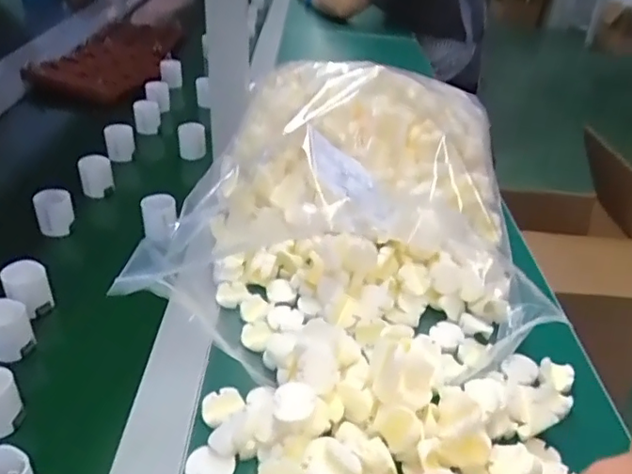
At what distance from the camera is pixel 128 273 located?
393 mm

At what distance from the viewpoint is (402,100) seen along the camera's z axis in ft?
1.768

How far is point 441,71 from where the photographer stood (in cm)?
144.7

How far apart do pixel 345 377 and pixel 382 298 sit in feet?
0.304

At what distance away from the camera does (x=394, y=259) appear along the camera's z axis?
492mm

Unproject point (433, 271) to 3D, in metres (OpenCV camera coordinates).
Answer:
(0.099, 0.029, 0.475)

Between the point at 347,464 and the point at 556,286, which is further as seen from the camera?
the point at 556,286

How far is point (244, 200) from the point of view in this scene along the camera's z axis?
0.540 m

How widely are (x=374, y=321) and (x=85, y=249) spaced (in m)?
0.320

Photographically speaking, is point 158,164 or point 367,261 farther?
point 158,164

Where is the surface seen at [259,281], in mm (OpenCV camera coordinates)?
(-47, 37, 480)

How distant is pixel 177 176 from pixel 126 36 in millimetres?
485

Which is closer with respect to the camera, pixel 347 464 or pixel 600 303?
pixel 347 464

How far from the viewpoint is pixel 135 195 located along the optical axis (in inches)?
26.79

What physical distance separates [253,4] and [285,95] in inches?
36.51

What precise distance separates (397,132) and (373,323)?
19.6 centimetres

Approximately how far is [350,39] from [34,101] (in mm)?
776

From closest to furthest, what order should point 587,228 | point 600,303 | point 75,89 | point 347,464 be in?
point 347,464 → point 75,89 → point 600,303 → point 587,228

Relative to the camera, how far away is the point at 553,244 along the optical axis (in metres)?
1.193

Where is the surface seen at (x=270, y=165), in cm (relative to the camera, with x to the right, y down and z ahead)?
(-4.3, -6.8, 54.9)

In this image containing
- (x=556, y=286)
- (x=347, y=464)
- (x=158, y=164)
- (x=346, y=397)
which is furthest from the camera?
(x=556, y=286)

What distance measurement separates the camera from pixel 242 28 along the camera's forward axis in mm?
560

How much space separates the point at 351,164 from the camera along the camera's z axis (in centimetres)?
42.3
